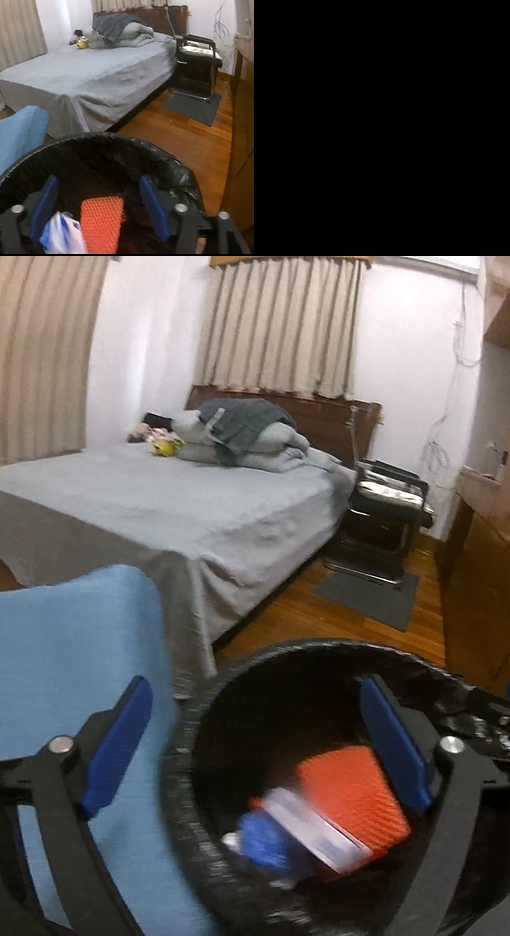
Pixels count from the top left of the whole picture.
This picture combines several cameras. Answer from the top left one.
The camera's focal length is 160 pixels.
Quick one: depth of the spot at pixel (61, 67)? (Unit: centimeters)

About 107.1 centimeters from the camera.

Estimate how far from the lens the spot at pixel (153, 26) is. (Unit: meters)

It's roughly 2.073 meters from the lens.

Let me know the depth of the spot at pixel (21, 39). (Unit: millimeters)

The camera is 1868 millimeters from the spot at pixel (21, 39).

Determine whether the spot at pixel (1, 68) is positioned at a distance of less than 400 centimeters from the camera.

yes

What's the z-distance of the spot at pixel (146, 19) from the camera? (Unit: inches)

81.1 inches, roughly.

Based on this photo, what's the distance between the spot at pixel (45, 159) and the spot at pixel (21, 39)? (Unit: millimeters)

About 2691 millimeters apart.

